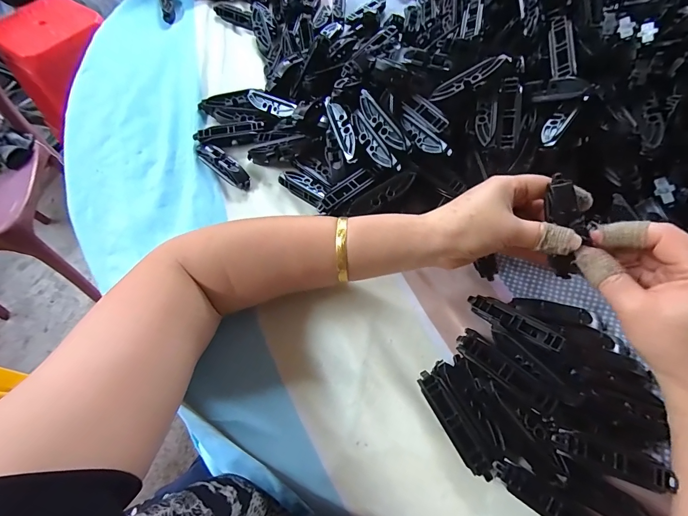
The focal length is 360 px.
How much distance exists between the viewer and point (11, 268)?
1.40 meters

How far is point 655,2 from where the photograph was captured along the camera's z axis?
13.42 inches

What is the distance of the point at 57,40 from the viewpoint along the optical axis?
1219mm

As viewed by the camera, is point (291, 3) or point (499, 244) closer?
point (499, 244)

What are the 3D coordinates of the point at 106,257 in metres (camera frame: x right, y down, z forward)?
(-0.242, -0.001, 0.362)

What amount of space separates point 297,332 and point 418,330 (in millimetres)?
106

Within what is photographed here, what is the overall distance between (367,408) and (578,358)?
16.9 cm

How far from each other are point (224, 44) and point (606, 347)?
58.1 cm

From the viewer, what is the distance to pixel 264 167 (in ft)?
1.30

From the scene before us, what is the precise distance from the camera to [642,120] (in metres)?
0.32

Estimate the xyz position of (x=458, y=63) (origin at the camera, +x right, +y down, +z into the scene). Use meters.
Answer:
(0.111, -0.189, 0.345)

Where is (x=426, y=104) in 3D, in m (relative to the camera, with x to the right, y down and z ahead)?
(0.080, -0.150, 0.346)

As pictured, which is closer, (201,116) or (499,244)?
(499,244)

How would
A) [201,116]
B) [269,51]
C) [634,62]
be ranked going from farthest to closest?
[269,51], [201,116], [634,62]

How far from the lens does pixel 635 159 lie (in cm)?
33.4

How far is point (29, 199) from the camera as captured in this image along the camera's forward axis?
3.151ft

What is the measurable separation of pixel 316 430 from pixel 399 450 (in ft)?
0.22

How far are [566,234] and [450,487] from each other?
202 mm

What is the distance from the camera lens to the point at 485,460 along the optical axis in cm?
25.3

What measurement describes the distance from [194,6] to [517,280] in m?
0.62

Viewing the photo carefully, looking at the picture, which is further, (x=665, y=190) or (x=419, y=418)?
(x=665, y=190)

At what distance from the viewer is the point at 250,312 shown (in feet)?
1.00

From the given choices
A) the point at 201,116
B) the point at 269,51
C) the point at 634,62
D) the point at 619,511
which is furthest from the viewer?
the point at 269,51
